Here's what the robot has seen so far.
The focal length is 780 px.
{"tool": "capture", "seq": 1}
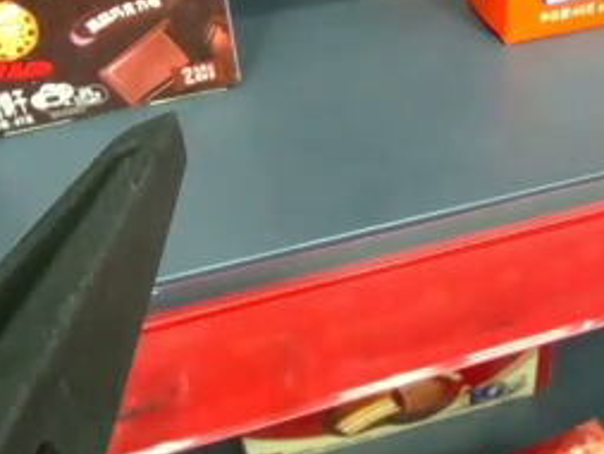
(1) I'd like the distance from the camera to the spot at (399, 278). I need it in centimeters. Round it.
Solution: 23
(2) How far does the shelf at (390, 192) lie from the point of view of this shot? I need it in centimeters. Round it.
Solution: 24
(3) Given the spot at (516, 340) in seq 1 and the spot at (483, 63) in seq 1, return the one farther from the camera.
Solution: spot at (483, 63) in seq 1
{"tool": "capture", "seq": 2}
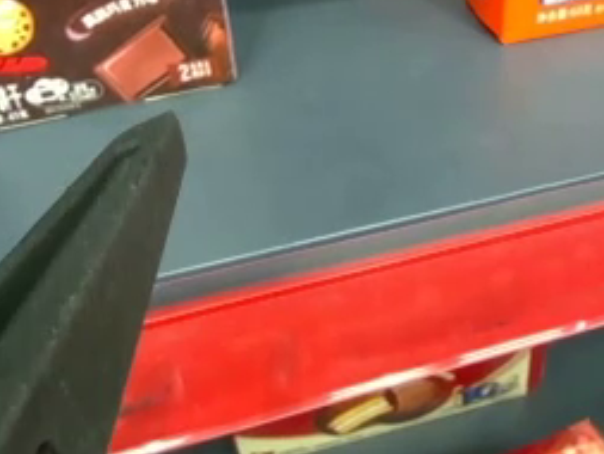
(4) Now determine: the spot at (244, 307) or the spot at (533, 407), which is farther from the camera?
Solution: spot at (533, 407)
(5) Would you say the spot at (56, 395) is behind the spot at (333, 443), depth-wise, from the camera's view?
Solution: no
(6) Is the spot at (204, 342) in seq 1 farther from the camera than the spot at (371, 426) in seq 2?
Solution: no
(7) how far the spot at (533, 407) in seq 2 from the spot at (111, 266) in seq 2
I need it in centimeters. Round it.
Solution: 63
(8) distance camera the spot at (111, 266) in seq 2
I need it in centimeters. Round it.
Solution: 10
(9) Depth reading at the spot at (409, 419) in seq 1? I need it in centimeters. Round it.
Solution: 66
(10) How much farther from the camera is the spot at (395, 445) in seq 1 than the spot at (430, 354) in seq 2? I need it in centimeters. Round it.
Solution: 42
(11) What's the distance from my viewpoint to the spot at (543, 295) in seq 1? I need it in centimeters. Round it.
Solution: 24
